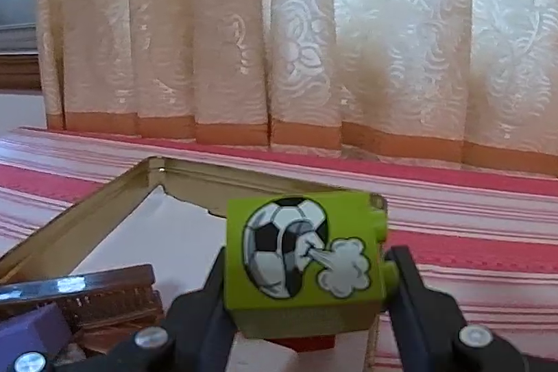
If you widened the canvas to add room next to the green toy block at (308, 269) on the side away from the purple block at (41, 331), which edge would you extend, right or left? Answer: right
In a mirror-image copy of this picture, where would the purple block at (41, 331) be relative to the green toy block at (308, 269): left or right? Answer: right
